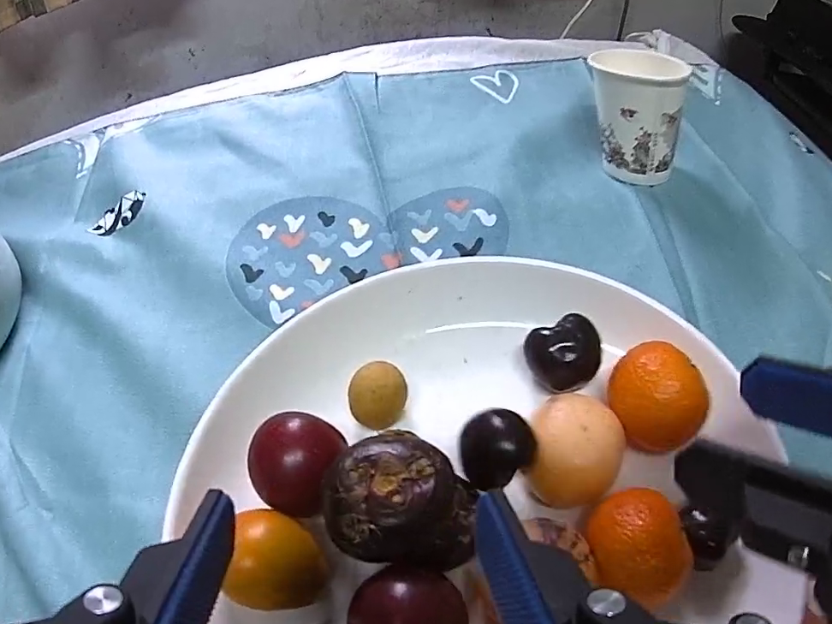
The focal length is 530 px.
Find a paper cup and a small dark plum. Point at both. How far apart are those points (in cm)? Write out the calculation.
Paper cup: pixel (639, 116), depth ≈ 27.0 cm
Small dark plum: pixel (494, 448), depth ≈ 17.6 cm
Offset in the image plane ≈ 22.8 cm
Depth offset = 27.0 − 17.6 = 9.4 cm
Distance = √(offset in the image plane² + depth offset²) = √(22.8² + 9.4²) = 24.7 cm
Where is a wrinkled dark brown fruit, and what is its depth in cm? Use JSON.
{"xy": [396, 496], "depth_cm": 16.3}
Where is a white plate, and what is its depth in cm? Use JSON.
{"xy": [438, 300], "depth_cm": 24.1}
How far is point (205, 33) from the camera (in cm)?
77.1
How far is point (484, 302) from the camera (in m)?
0.24
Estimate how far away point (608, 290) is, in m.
0.22
